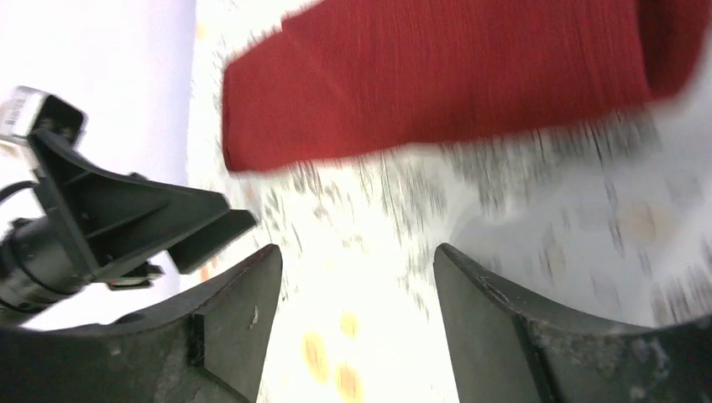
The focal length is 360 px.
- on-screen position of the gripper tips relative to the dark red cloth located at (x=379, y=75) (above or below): below
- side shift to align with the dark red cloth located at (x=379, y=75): right: 0.9 cm
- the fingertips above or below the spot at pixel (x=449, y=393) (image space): above
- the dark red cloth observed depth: 15.8 cm
